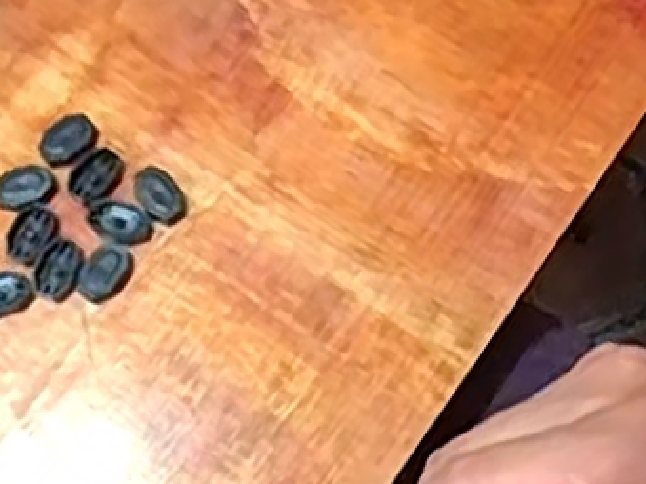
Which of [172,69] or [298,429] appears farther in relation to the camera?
[172,69]

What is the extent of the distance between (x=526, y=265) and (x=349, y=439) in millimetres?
89

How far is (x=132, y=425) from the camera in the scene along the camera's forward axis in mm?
391

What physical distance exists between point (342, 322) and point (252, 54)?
11.0 cm

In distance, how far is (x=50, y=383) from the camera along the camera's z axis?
1.293 ft

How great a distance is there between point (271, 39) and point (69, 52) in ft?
0.252

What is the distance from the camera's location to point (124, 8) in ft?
1.437

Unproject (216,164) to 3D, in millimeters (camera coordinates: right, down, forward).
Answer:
(-39, -28, 421)

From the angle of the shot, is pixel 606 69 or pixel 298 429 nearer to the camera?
pixel 298 429

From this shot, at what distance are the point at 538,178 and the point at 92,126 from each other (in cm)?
16.5

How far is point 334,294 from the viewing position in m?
0.408

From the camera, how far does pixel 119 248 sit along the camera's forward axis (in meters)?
0.406

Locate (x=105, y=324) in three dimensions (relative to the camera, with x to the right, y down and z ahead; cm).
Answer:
(-7.6, 2.9, 40.0)

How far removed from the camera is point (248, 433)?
39.2cm

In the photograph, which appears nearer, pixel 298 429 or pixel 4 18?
pixel 298 429

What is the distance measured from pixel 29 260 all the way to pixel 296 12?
0.456ft

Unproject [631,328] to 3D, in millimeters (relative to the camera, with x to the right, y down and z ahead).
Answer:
(283, 80, 1075)

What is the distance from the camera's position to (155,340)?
40.0cm

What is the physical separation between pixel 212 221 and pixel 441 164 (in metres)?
0.087

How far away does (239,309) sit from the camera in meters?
0.405

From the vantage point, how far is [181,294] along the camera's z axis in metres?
0.405
